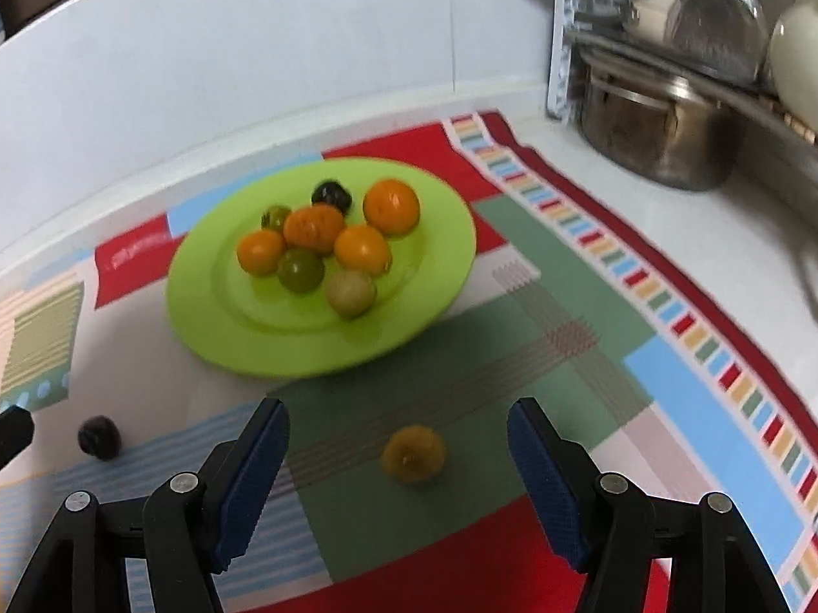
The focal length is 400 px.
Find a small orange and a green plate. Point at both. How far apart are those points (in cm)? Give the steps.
Small orange: at (361, 246), depth ≈ 23.9 cm
Green plate: at (247, 325), depth ≈ 23.2 cm
Offset in the image plane ≈ 8.5 cm
Depth offset = 23.9 − 23.2 = 0.7 cm
Straight-line distance = √(offset in the image plane² + depth offset²) = √(8.5² + 0.7²) = 8.5 cm
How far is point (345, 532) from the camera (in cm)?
15.5
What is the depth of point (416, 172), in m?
0.312
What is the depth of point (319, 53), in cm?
30.6
